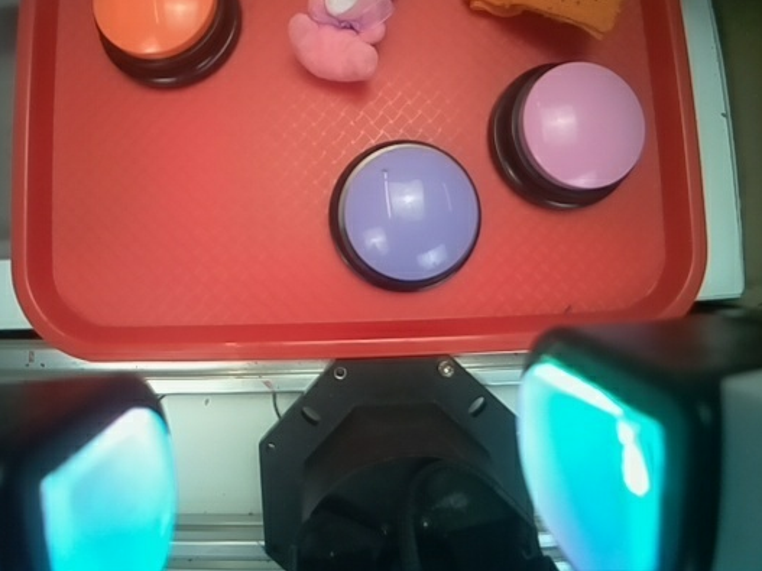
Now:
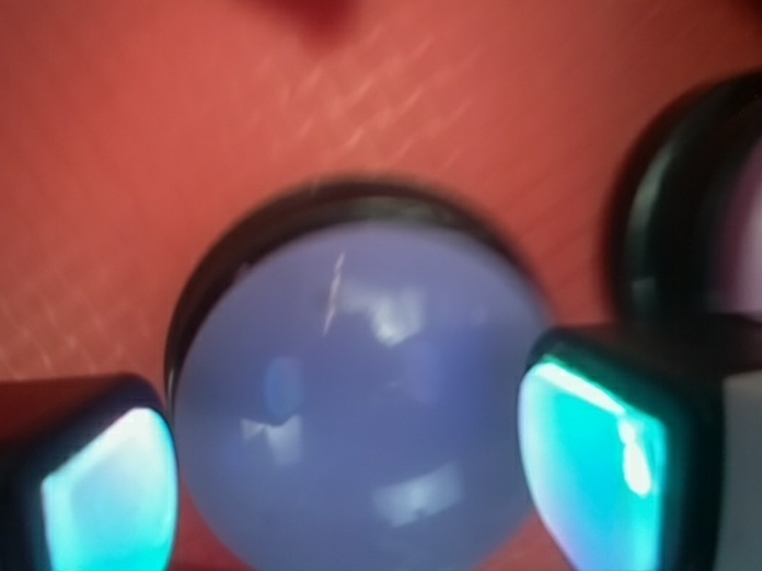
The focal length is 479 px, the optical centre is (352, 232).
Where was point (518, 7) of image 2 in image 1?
[432, 69]
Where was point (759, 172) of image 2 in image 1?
[523, 106]
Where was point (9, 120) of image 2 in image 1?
[251, 150]
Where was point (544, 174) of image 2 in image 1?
[457, 130]
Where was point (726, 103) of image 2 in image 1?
[518, 85]
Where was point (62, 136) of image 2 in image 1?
[272, 152]
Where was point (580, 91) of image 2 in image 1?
[464, 95]
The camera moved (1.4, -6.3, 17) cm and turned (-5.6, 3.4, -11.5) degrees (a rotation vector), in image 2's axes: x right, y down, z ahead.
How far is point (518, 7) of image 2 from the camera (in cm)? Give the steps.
Same point in image 1: (432, 69)
Lens distortion: small
Without the rotation = (432, 69) rotated by (5.6, -3.4, 11.5) degrees = (442, 34)
Disparity in x = 442 - 518 = -76 px
Pixels from centre = 442 - 352 = 90 px
Depth = (focal length * move right - pixels from centre * move ahead) / disparity = (479 * 1.4 - 90 * 17) / (-76) = (670.6 - 1530) / (-76) = -859.4 / (-76) = 11.3 cm
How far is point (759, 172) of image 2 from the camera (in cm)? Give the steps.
Same point in image 1: (523, 106)
Lens distortion: too large to triangulate
Estimated depth ~ 8.5 cm
